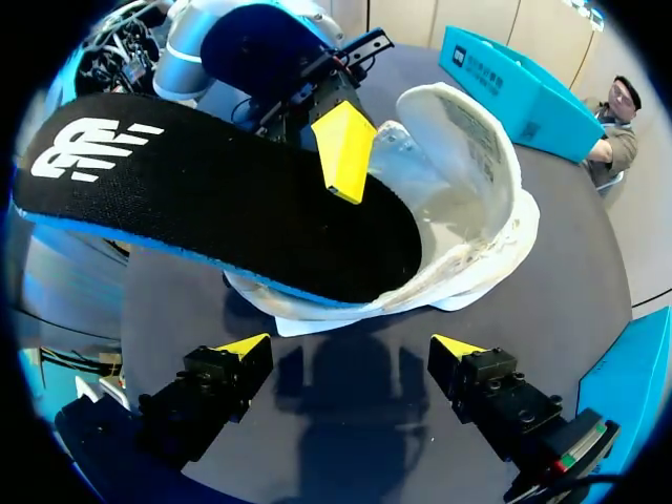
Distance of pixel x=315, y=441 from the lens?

5.8 in

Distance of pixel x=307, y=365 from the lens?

6.9 in

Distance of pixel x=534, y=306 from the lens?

7.3 in

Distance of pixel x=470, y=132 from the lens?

3.1 in

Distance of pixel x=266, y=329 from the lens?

7.3 in

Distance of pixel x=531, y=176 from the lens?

9.9 in

